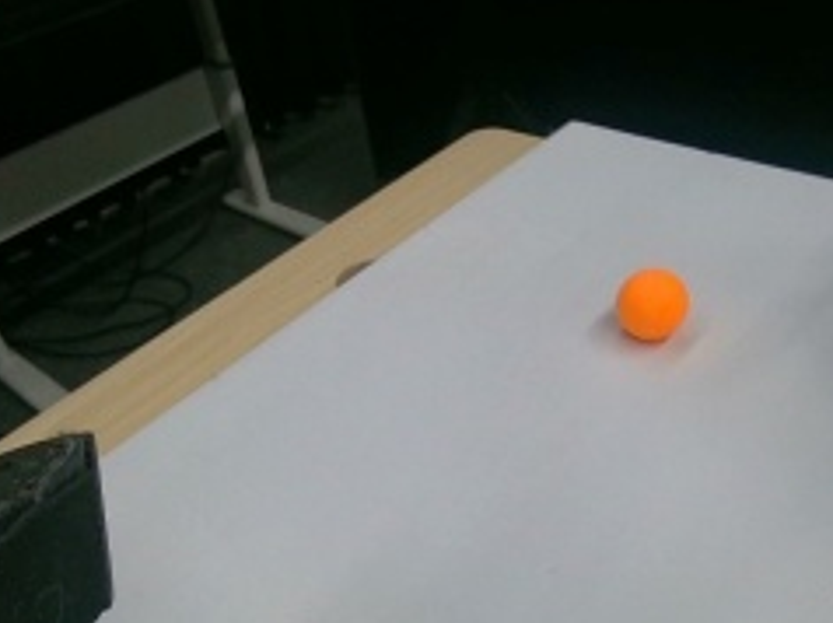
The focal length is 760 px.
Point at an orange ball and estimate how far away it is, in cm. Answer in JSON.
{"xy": [652, 292], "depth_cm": 42.5}
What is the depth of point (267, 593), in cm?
36.1
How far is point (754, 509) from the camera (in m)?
0.359
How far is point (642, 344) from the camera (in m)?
0.448
